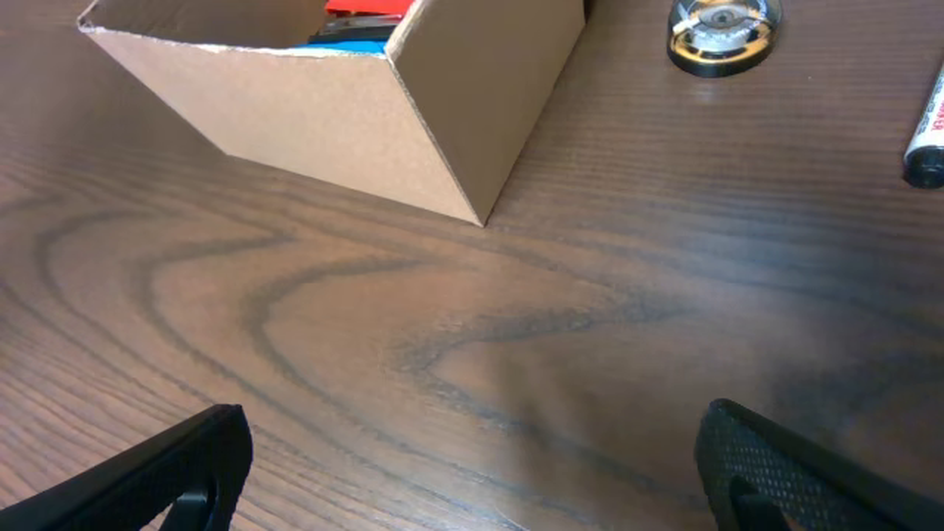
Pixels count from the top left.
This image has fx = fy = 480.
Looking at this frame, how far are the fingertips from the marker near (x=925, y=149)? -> 18.9 cm
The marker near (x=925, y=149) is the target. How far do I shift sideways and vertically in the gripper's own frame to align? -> 15.8 cm to the right and 3.9 cm up
